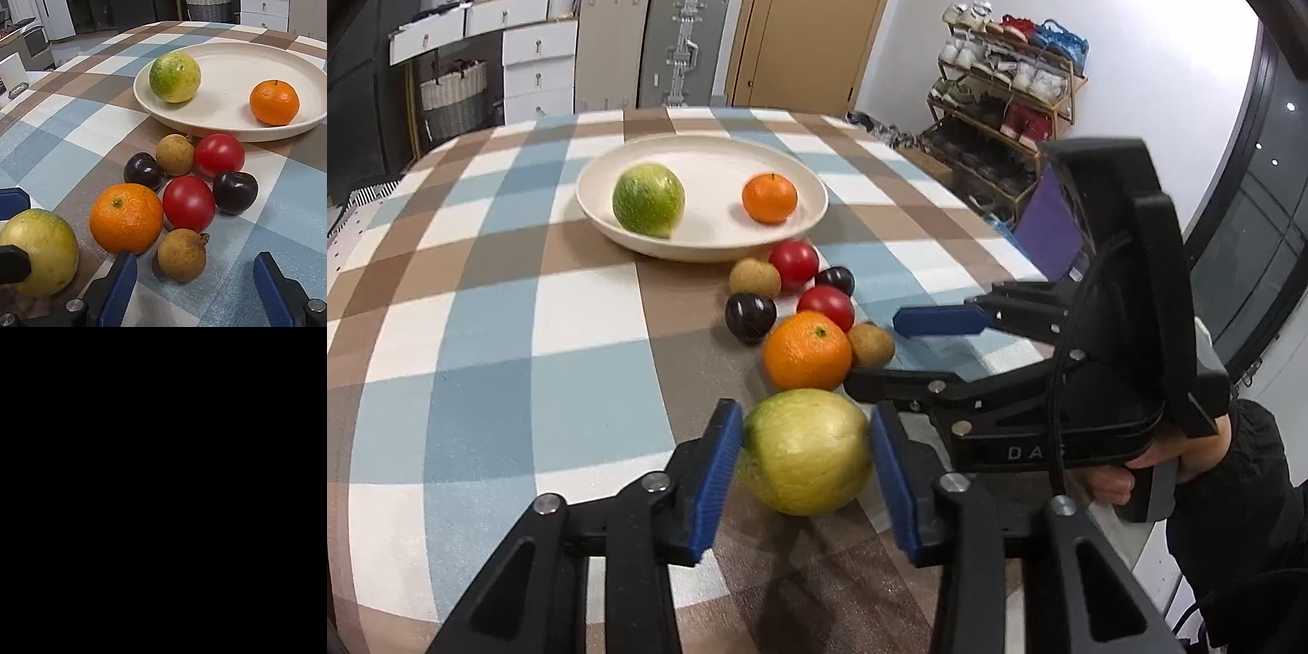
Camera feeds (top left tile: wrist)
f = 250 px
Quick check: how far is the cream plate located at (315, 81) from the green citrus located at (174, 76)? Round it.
About 0.16 metres.
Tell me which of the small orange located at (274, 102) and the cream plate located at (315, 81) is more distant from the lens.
The cream plate.
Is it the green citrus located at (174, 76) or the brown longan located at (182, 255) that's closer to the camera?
The brown longan.
